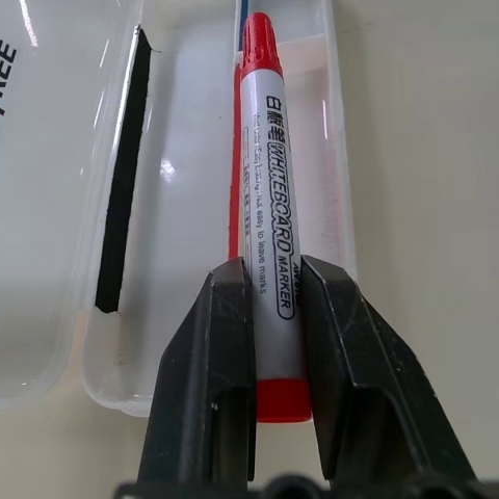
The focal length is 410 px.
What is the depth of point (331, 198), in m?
0.145
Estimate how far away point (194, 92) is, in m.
0.182
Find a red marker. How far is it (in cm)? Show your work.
Location: (269, 217)
Edge pixels: (242, 219), (296, 215)
Size in pixels = √((296 - 242)² + (219 - 215)²) = 54 px
True size ≈ 1.3 cm
Depth = focal length · true size / size in pixels = 410 · 1.3 / 54 = 9.9 cm
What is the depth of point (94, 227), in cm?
15.8
